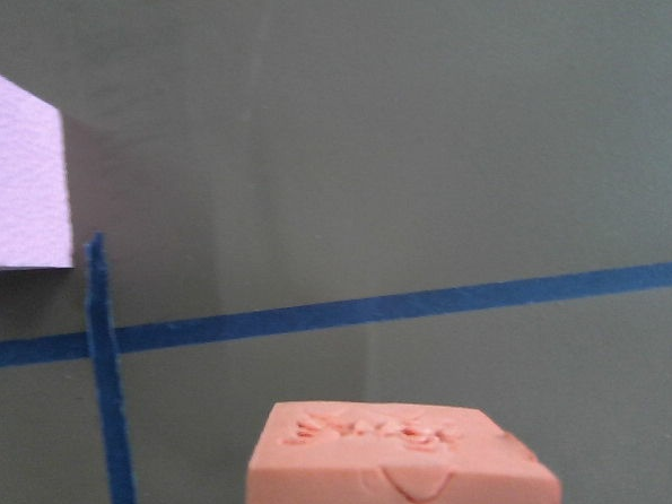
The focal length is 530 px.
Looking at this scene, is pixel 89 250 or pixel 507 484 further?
pixel 89 250

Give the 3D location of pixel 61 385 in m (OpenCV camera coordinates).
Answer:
(-0.103, 0.050, 0.199)

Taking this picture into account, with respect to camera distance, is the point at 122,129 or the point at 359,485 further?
the point at 122,129

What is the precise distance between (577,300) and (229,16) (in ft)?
0.60

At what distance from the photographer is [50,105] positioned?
19.6cm

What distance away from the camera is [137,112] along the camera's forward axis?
0.677 feet

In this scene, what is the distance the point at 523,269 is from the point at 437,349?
4.8cm

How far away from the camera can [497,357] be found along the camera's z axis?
0.21 metres

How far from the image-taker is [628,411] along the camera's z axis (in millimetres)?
213

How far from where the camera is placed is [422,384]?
208 millimetres

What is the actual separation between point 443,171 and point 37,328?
0.553 feet

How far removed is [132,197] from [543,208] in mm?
165

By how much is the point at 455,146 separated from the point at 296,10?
0.278 ft

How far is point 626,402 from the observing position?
8.40 inches

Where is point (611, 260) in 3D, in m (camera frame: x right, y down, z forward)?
(0.114, 0.003, 0.215)

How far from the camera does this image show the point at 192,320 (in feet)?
0.67

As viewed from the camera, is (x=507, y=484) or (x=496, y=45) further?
(x=496, y=45)

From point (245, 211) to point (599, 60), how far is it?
0.16 metres

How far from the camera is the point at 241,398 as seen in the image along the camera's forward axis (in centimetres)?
20.4

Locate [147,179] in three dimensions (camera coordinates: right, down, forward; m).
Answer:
(-0.073, -0.028, 0.206)

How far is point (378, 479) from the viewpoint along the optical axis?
0.339ft
